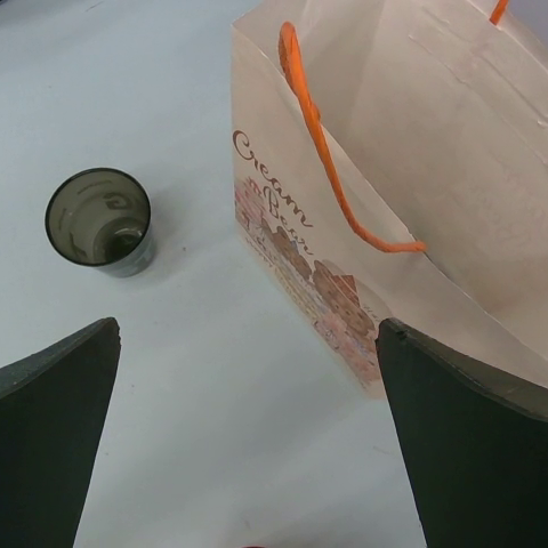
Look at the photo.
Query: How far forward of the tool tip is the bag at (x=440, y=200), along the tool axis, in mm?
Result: 183 mm.
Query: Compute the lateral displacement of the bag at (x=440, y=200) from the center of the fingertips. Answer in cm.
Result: Right 14.9 cm.
